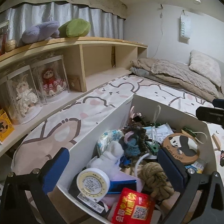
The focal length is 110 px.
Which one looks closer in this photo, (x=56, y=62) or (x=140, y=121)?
(x=140, y=121)

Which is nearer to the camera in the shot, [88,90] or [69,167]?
[69,167]

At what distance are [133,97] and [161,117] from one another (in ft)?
0.352

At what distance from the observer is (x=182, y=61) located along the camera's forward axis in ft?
3.055

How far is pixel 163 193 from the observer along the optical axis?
0.111 metres

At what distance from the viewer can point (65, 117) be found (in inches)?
14.48

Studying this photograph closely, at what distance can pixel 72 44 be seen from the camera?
355mm

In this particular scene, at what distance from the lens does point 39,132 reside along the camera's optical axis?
0.299 meters

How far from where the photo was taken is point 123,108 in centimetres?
27.8

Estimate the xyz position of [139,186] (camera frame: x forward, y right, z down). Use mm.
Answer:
(139, 46, 122)

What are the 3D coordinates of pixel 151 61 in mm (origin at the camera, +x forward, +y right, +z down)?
(859, 370, -474)

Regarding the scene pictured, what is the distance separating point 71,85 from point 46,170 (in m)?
0.540

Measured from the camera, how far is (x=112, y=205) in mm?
121

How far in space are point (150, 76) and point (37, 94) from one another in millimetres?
825

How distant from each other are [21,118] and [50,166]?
1.333ft

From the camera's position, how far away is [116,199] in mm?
130

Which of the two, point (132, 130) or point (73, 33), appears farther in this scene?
point (73, 33)
